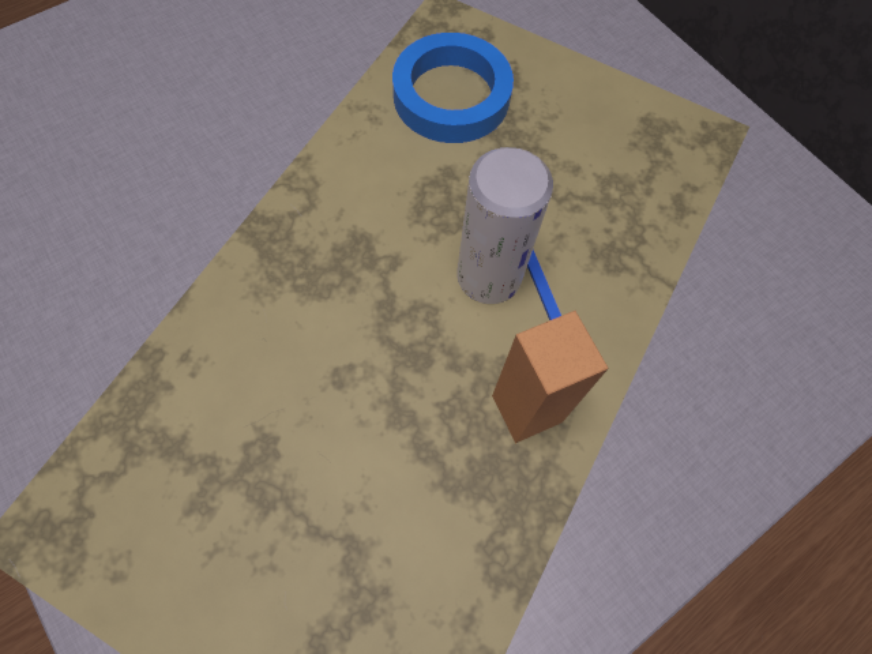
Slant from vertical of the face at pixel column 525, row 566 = 90°
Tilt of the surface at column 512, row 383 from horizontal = 90°
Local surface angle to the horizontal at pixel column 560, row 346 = 0°
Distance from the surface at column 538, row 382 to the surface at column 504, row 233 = 10.4 centimetres
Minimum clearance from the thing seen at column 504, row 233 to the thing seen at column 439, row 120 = 11.1 centimetres
